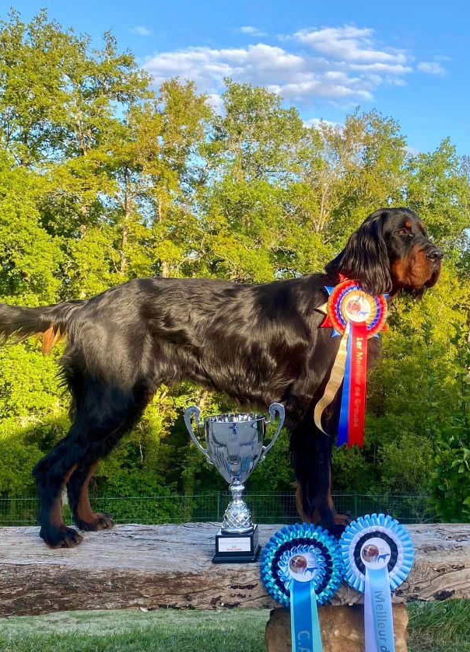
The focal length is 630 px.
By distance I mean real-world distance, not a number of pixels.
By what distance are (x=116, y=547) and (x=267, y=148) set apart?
70.2ft

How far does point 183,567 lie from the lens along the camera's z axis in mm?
2696

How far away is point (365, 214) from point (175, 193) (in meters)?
6.36

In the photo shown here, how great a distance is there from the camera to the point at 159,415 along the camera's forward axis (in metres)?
17.0

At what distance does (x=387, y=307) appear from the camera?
3549mm

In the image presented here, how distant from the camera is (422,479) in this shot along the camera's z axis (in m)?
16.2

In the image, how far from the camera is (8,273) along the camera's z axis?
16.0 m

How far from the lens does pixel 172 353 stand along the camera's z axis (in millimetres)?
3573

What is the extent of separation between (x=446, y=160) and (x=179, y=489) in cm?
1537

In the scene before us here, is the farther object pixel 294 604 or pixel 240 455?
pixel 240 455

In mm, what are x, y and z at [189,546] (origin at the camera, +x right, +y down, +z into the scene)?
(-226, 1098, 3086)

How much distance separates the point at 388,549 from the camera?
2.49m

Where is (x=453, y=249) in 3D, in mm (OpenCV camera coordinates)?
(7812, -2750, 22902)

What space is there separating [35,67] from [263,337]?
1718 centimetres

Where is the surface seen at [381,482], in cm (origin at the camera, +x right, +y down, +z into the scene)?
(408, 438, 1752)

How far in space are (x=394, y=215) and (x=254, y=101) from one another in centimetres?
2133

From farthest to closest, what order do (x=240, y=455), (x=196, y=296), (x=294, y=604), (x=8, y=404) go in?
(x=8, y=404) > (x=196, y=296) > (x=240, y=455) > (x=294, y=604)

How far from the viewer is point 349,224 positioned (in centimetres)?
2156

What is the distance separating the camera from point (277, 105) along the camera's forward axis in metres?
23.5

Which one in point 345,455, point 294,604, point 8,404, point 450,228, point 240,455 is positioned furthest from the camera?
point 450,228

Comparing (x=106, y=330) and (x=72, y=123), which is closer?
(x=106, y=330)

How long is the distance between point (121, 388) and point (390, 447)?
1400cm

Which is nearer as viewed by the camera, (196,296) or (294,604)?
(294,604)
